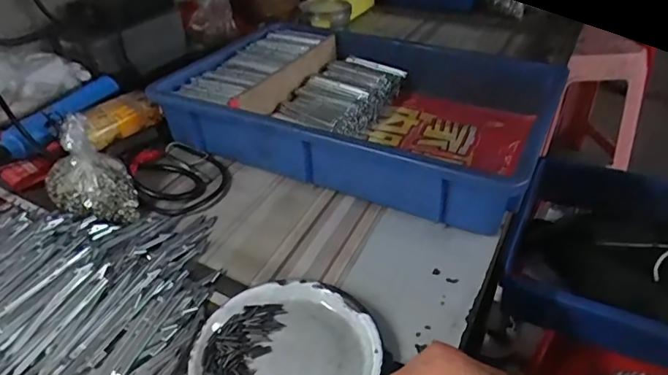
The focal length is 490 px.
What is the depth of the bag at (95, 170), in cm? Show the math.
Endpoints: (62, 123), (139, 217)
Real size ≈ 12.2 cm
Apparent size = √((139 − 62)² + (217 − 123)²) = 122 px
Depth = focal length × real size / apparent size = 490 × 12.2 / 122 = 49.0 cm
